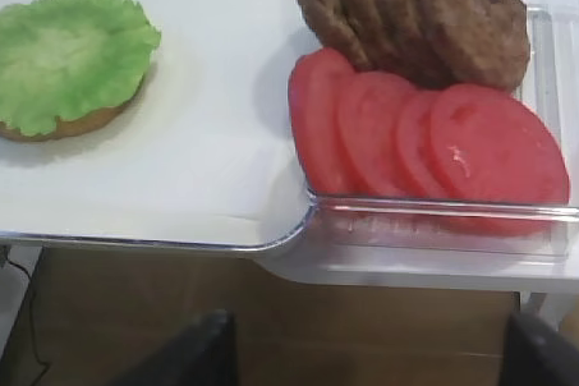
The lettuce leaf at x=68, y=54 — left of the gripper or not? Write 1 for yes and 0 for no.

1

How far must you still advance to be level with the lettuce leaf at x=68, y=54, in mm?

about 272 mm

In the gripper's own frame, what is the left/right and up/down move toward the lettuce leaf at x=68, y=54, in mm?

173 mm left and 29 mm up

